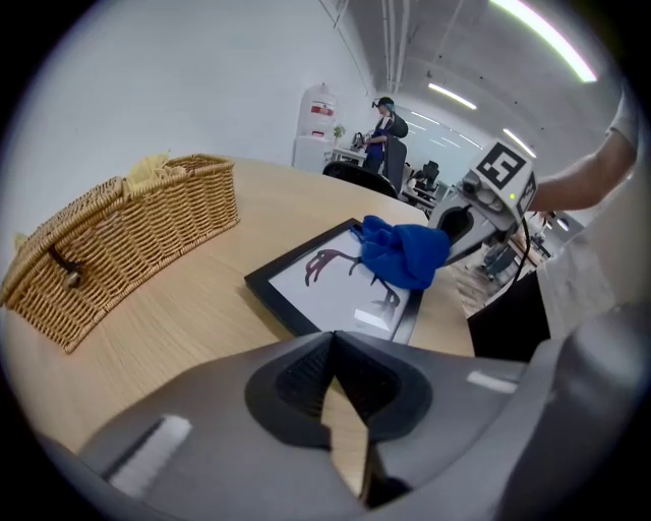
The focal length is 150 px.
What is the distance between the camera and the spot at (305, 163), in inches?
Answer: 50.4 in
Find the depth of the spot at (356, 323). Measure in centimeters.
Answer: 12.9 cm
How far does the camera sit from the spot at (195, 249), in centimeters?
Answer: 15.6 cm
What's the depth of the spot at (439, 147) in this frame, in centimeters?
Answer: 263.3 cm
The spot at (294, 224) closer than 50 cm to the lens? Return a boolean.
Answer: true
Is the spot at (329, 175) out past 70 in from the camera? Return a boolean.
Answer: false
